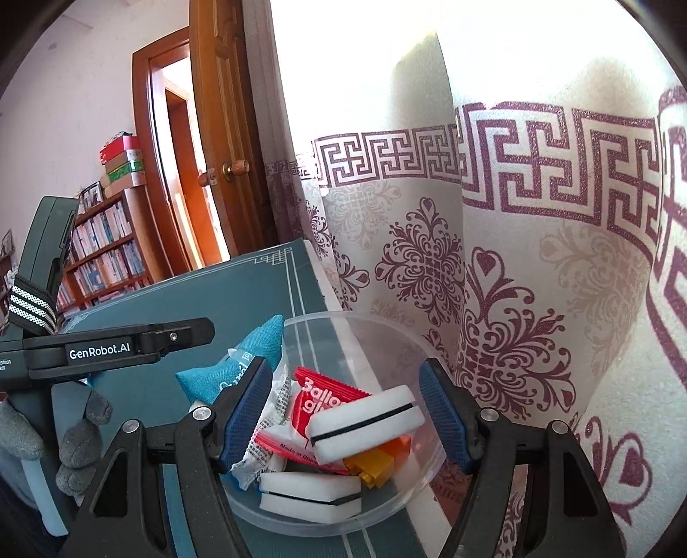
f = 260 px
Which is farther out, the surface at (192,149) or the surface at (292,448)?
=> surface at (192,149)
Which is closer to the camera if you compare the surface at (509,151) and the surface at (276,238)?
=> surface at (509,151)
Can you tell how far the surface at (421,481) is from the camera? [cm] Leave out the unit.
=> 12.6
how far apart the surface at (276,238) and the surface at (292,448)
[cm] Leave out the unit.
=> 105.3
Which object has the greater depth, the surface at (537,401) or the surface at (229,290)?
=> surface at (229,290)
